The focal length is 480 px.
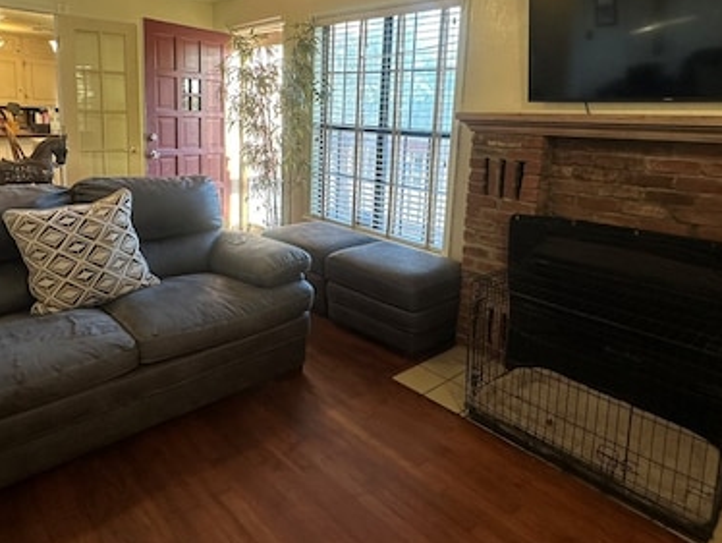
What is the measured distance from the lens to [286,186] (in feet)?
14.0

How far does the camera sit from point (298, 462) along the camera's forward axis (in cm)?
199

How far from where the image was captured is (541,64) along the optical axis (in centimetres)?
226

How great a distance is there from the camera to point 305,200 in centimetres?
416

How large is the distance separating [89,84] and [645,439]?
4690mm

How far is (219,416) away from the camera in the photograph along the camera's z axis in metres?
2.25

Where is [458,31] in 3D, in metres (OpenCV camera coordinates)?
(0.59, -1.44, 2.69)

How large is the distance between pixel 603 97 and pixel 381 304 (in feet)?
5.09

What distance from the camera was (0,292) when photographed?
2.03 metres

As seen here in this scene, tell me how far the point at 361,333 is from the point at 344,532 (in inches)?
55.1

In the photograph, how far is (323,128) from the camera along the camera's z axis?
386 cm

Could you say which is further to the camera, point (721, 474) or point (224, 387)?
point (224, 387)

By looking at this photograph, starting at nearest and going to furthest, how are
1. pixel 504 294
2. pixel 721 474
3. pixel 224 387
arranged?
1. pixel 721 474
2. pixel 224 387
3. pixel 504 294

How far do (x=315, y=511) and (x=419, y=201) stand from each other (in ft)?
6.66

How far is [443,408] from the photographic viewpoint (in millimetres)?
2351

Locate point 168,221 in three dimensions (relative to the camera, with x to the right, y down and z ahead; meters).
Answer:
(-1.01, -0.29, 2.55)

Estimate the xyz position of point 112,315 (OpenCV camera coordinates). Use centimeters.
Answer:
(-101, 16, 204)

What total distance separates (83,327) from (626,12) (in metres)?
2.54

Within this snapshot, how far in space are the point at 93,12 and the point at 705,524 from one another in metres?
5.13

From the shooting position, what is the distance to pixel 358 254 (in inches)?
118

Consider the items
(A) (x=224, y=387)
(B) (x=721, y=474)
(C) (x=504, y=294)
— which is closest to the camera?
(B) (x=721, y=474)

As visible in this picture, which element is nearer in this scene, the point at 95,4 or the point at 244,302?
the point at 244,302

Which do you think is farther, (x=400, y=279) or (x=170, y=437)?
(x=400, y=279)
